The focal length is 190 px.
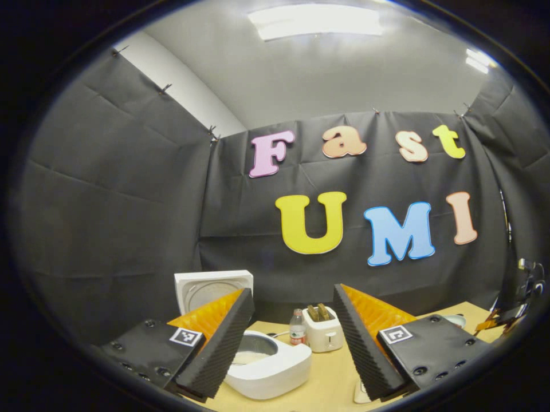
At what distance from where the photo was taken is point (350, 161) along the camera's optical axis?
2.905 ft

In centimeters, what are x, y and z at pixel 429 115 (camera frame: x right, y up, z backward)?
(103.7, 72.4, -76.2)

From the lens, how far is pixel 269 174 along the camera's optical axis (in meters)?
1.062

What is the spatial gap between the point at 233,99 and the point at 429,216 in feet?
9.976

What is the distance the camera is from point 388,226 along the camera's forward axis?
0.723 meters

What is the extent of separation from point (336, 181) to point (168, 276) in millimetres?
1056

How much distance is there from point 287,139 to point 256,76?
181.5cm

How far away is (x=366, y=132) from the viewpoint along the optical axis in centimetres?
89.8

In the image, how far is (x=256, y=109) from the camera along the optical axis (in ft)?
8.609

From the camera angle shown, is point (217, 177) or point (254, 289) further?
point (217, 177)

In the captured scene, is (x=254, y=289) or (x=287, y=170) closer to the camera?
(x=254, y=289)

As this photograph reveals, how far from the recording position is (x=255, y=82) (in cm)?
205.5

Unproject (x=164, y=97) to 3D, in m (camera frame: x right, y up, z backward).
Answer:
(-0.723, 0.772, -0.804)

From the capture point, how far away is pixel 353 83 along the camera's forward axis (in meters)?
1.729

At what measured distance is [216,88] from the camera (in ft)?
7.164

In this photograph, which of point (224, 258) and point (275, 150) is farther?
point (275, 150)

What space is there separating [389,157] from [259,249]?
89.6 centimetres
